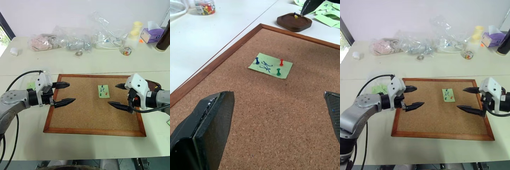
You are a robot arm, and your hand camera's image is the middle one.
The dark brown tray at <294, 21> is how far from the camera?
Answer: 410 millimetres.
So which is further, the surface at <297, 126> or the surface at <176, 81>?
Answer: The surface at <176, 81>.
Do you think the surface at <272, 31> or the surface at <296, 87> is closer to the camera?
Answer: The surface at <296, 87>.
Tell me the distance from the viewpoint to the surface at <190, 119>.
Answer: 64 millimetres.
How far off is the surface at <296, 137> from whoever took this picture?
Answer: 173 millimetres.
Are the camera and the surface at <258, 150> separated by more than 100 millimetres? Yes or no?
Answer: Yes.
